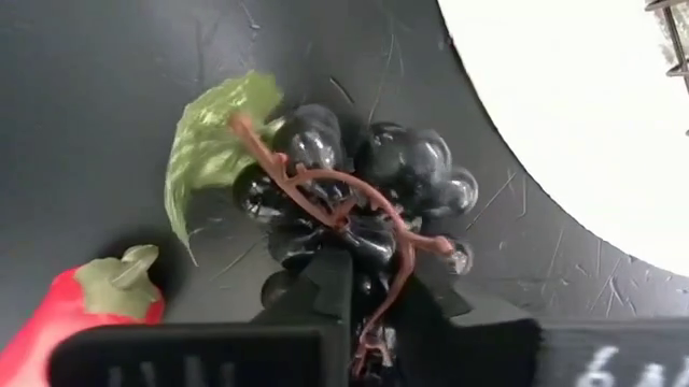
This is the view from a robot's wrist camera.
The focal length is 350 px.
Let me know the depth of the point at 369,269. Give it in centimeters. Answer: 9.2 centimeters
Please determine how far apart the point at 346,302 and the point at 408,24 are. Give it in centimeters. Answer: 10.2 centimeters
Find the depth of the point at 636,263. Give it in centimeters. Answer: 14.9 centimeters
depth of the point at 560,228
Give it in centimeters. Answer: 14.4 centimeters
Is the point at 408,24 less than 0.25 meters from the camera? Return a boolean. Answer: true
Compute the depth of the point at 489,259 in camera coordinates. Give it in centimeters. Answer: 14.4 centimeters
